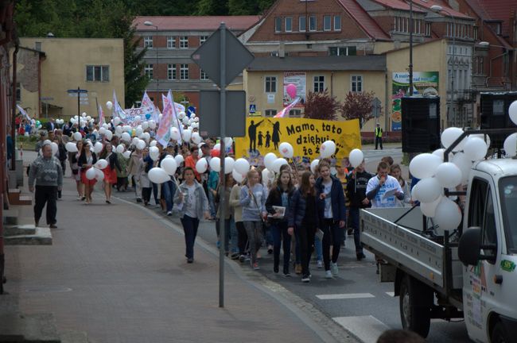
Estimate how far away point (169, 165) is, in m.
18.719
